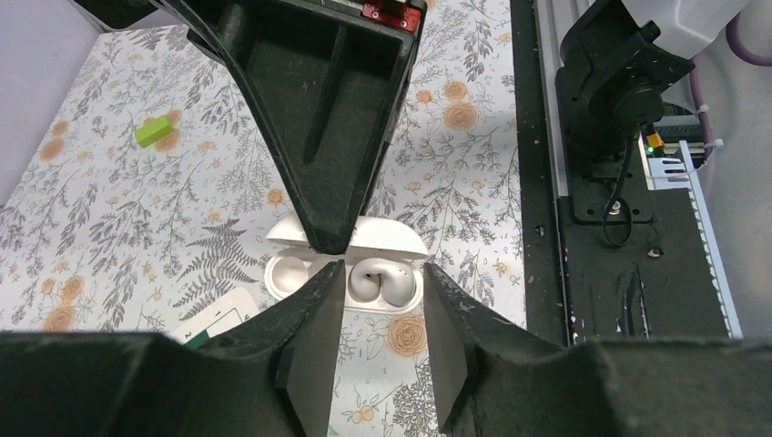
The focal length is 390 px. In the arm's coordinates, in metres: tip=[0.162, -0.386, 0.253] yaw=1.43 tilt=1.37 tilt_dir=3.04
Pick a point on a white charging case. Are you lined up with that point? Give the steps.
White charging case: pixel (384, 238)
Spot straight below the gripper: (386, 278)
Error right in the picture ≈ 0.002 m
Error up in the picture ≈ 0.011 m
Picture right, in the arm's axes = (cos(yaw), sin(yaw)) = (cos(1.43), sin(1.43)) = (0.140, 0.990)
Picture up, in the arm's axes = (-sin(yaw), cos(yaw)) = (-0.990, 0.140)
Move = error right · picture right + error up · picture up = 0.002 · (0.140, 0.990) + 0.011 · (-0.990, 0.140) = (-0.011, 0.004) m
Goal = tip + move = (0.162, -0.386) + (-0.011, 0.004) = (0.151, -0.382) m
Length of the move = √((-0.011)² + 0.004²) = 0.012 m
Lined up (within 0.02 m)? 0.012 < 0.02, so yes
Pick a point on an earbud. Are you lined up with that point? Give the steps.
Earbud: pixel (381, 277)
Spot straight below the gripper: (386, 278)
Error right in the picture ≈ -0.002 m
Error up in the picture ≈ 0.002 m
Picture right, in the arm's axes = (cos(yaw), sin(yaw)) = (cos(1.43), sin(1.43)) = (0.140, 0.990)
Picture up, in the arm's axes = (-sin(yaw), cos(yaw)) = (-0.990, 0.140)
Move = error right · picture right + error up · picture up = -0.002 · (0.140, 0.990) + 0.002 · (-0.990, 0.140) = (-0.002, -0.002) m
Goal = tip + move = (0.162, -0.386) + (-0.002, -0.002) = (0.160, -0.388) m
Length of the move = √((-0.002)² + (-0.002)²) = 0.003 m
Lined up (within 0.02 m)? 0.003 < 0.02, so yes
